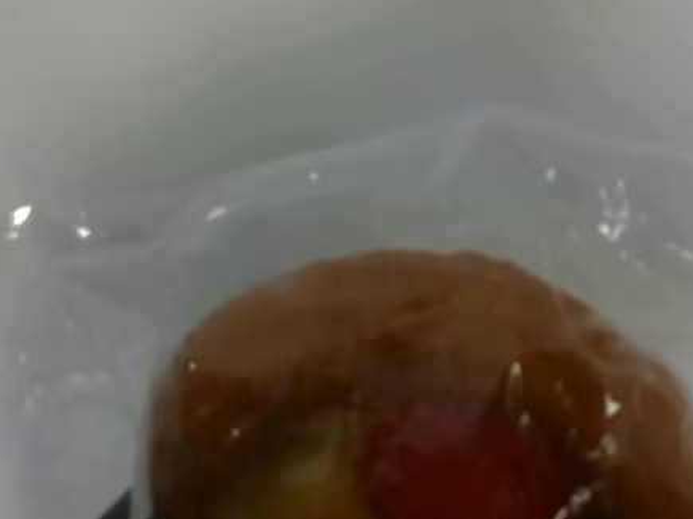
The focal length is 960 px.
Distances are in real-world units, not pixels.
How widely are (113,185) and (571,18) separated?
10.5cm

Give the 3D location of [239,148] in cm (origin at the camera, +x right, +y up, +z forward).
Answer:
(-2.3, 2.3, 20.6)

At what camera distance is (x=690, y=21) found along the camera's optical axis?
0.215m

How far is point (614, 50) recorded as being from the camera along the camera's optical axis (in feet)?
0.698

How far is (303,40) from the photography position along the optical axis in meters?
0.210

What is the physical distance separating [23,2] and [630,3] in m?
0.131

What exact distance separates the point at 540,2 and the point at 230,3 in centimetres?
6.8

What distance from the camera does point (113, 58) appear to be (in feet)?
0.681

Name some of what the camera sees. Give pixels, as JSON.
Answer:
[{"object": "muffin", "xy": [430, 494]}]

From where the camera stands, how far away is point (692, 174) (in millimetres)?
208

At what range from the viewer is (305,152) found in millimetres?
206

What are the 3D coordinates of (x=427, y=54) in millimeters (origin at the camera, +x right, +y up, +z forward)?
(18, 44, 211)

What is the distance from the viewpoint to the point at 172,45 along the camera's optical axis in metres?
0.209

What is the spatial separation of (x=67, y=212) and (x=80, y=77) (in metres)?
0.029

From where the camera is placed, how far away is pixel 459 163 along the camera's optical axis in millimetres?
206
